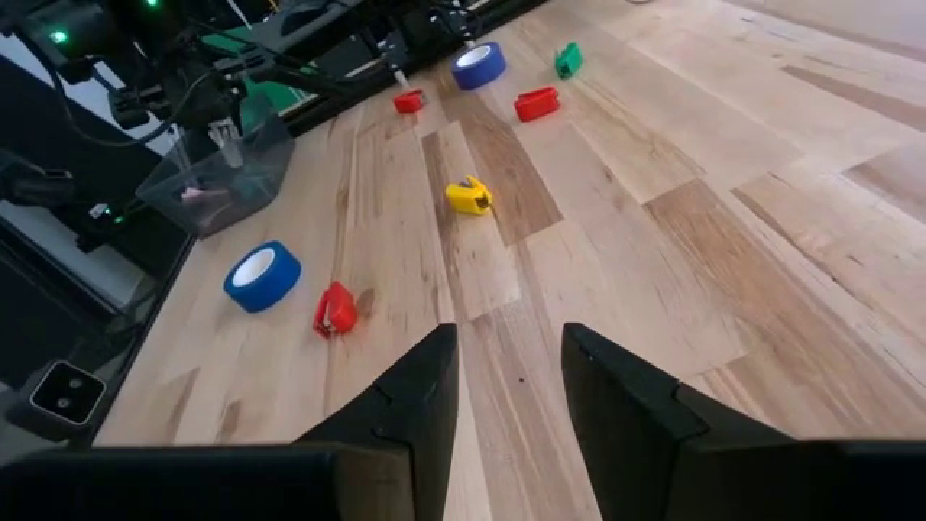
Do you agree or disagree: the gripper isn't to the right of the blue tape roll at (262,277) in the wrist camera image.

disagree

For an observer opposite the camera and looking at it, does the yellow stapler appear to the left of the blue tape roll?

yes

